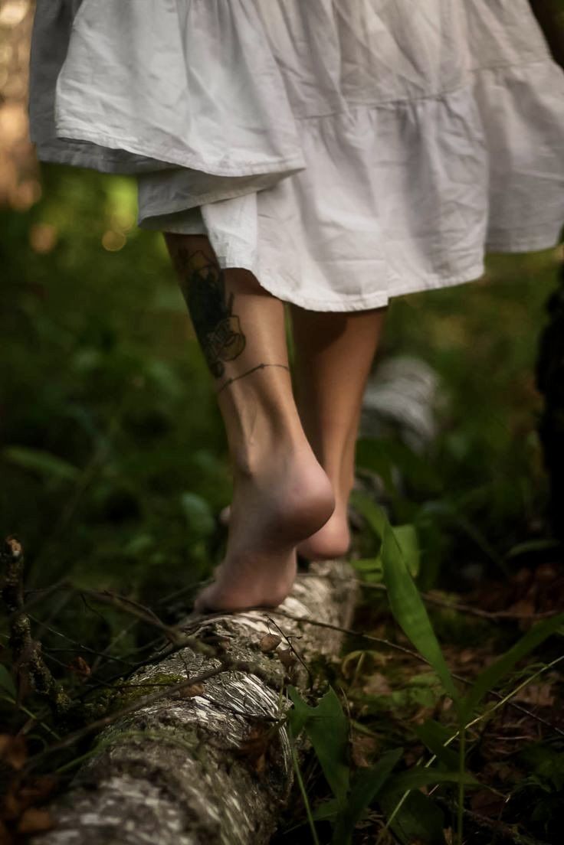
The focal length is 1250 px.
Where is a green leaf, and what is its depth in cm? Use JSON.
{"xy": [408, 598], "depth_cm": 113.0}
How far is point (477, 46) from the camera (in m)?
1.37
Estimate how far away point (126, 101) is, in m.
1.18
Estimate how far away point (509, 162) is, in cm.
141.8
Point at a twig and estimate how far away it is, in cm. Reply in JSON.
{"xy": [148, 702], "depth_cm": 104.7}
